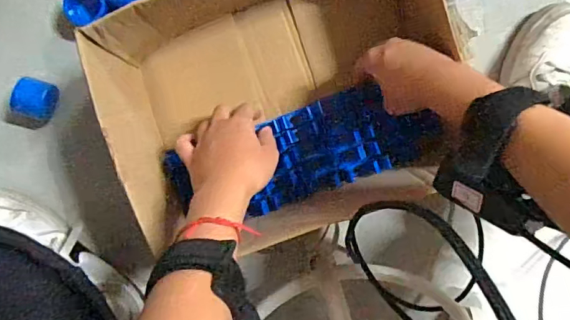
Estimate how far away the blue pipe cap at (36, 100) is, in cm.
46.6
